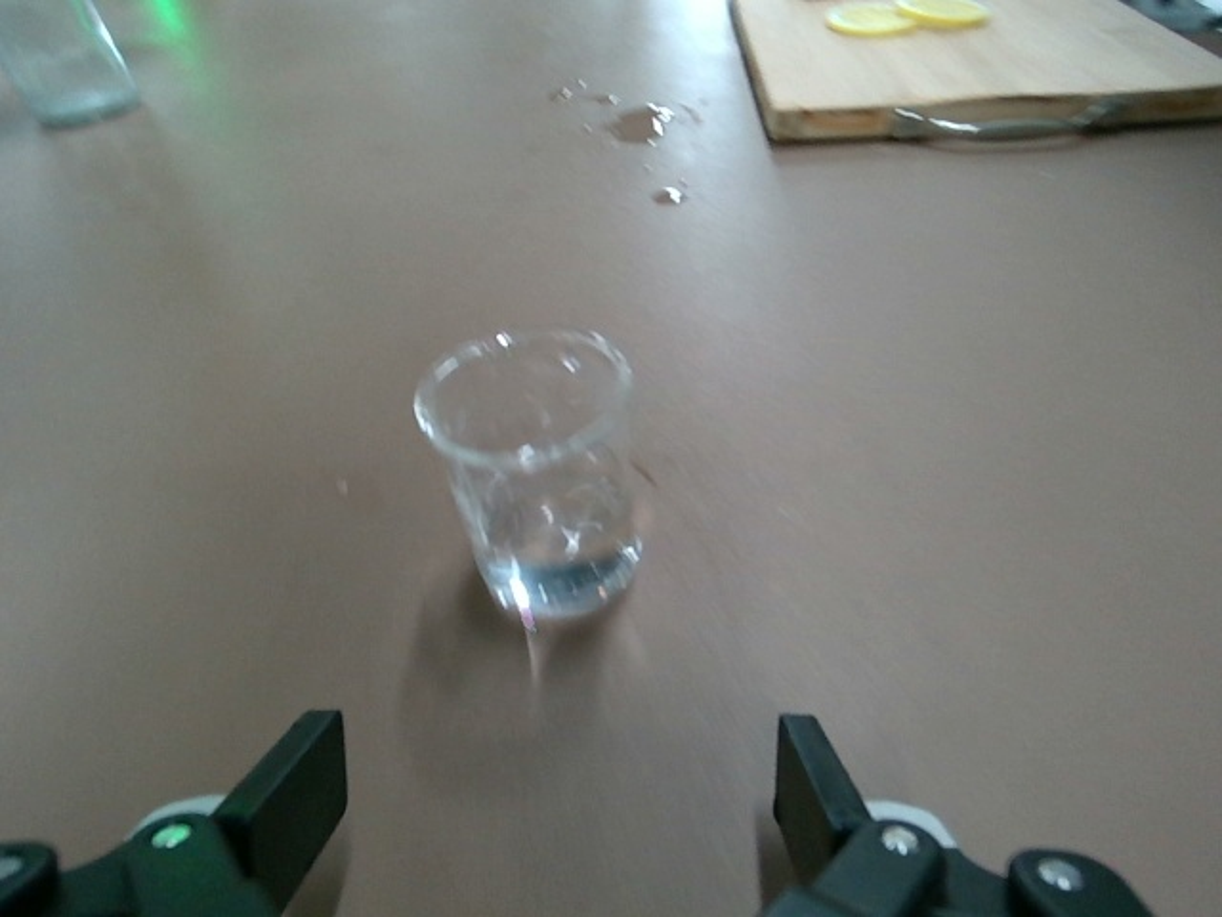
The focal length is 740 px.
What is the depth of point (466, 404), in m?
0.25
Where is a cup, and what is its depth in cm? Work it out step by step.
Pixel: (524, 411)
Edge pixels: (459, 506), (625, 437)
Size in the image = √((625 - 459)² + (506 - 437)²) = 180 px
True size ≈ 5.6 cm
Distance = focal length · true size / size in the image = 740 · 5.6 / 180 = 23.0 cm
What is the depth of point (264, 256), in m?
0.35
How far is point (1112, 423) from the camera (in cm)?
22.4
